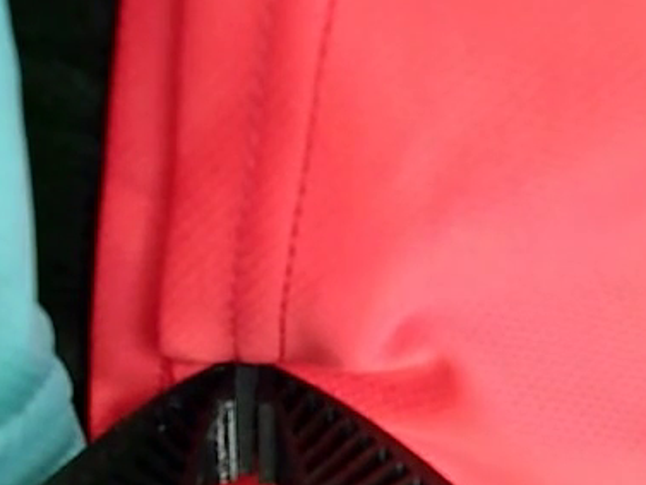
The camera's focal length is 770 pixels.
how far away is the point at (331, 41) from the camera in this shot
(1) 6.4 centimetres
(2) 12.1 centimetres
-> 2
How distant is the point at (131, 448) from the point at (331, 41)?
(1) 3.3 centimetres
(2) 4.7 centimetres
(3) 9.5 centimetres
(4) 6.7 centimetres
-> 4
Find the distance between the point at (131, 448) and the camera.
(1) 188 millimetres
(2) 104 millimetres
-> 2
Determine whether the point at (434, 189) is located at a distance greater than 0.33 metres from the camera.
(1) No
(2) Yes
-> 1
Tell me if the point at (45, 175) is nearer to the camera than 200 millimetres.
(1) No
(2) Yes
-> 2
